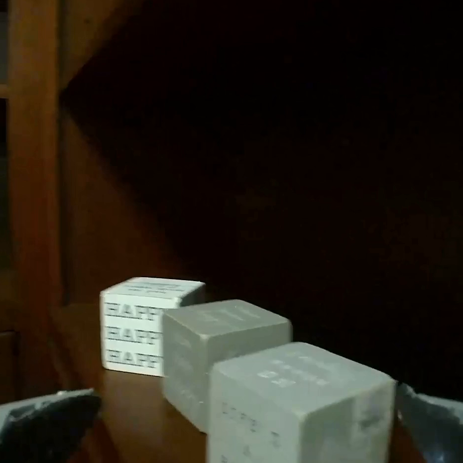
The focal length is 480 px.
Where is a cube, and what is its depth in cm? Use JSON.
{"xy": [298, 415], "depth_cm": 22.2}
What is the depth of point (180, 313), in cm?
38.5
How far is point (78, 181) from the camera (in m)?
0.66
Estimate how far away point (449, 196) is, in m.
0.42
